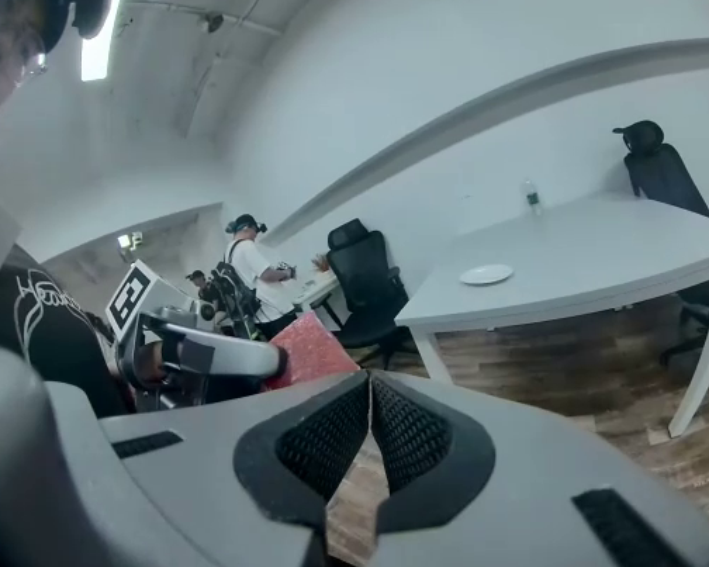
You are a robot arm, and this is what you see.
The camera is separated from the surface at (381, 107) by 1.094 metres.
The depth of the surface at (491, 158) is 0.985 metres.
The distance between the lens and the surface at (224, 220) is 2.501 metres.
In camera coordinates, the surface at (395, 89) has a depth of 0.994 metres.
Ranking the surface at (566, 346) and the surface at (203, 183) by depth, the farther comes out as the surface at (203, 183).
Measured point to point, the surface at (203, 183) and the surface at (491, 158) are 2.910 metres apart.
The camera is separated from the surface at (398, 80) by 0.958 metres.
